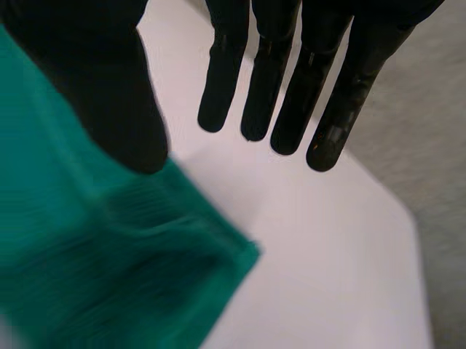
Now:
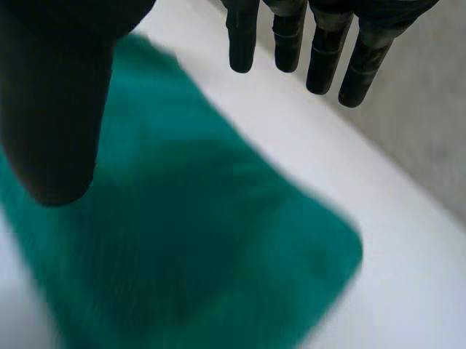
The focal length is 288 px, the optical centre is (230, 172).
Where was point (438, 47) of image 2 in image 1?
out of view
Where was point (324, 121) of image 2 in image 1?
[184, 14]
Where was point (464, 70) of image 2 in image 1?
out of view
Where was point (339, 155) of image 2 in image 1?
[190, 44]
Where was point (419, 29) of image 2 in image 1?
out of view
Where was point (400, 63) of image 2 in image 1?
out of view
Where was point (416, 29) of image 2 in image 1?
out of view
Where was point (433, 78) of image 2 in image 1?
out of view
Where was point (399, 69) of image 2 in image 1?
out of view
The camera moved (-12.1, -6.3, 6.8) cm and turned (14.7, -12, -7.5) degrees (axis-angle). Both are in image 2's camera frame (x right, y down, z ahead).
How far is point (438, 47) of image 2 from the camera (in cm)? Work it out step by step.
Match in image 1: out of view, so can't triangulate
Depth by eye ≈ 51.1 cm
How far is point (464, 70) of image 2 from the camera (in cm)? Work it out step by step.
Match in image 1: out of view, so can't triangulate
Depth by eye ≈ 49.4 cm
